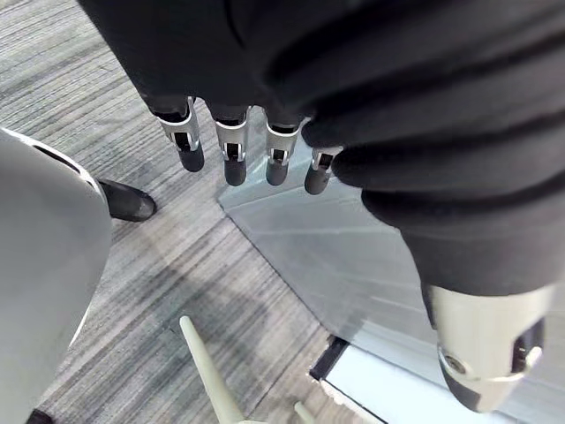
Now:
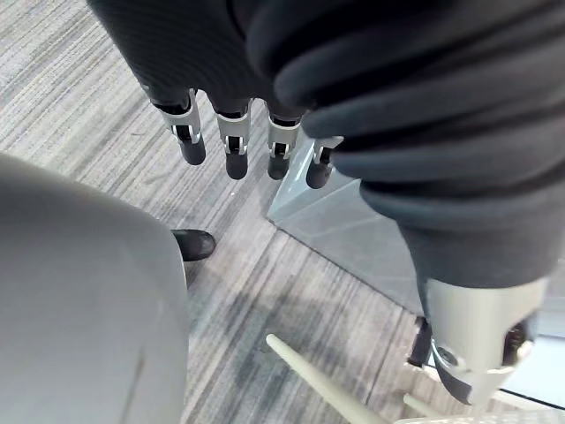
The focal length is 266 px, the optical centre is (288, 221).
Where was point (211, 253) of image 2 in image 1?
[147, 219]
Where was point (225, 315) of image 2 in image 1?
[143, 285]
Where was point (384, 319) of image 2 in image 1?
[300, 329]
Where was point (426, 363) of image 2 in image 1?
[324, 378]
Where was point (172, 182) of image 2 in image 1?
[128, 131]
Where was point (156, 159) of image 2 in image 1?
[117, 102]
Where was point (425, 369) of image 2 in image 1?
[321, 383]
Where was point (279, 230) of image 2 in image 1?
[227, 217]
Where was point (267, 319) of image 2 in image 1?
[187, 300]
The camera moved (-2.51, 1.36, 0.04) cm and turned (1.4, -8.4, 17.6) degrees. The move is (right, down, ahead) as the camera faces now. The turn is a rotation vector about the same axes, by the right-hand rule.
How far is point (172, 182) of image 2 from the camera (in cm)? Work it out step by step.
In image 1: (128, 131)
Lens distortion: small
Without the rotation = (128, 131) rotated by (-1.4, 8.4, -17.6) degrees = (161, 187)
Shift in x = 161 - 172 = -11 px
Pixels from centre = 161 - 288 = -127 px
Depth = (focal length * move right - pixels from centre * move ahead) / shift = (266 * (-2.51) - (-127) * 0.04) / (-11) = (-667.66 - (-5.08)) / (-11) = -662.58 / (-11) = 60.2 cm
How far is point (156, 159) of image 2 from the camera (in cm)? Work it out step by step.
In image 1: (117, 102)
Lens distortion: small
Without the rotation = (117, 102) rotated by (-1.4, 8.4, -17.6) degrees = (145, 165)
Shift in x = 145 - 156 = -11 px
Pixels from centre = 145 - 288 = -143 px
Depth = (focal length * move right - pixels from centre * move ahead) / shift = (266 * (-2.51) - (-143) * 0.04) / (-11) = (-667.66 - (-5.72)) / (-11) = -661.94 / (-11) = 60.2 cm
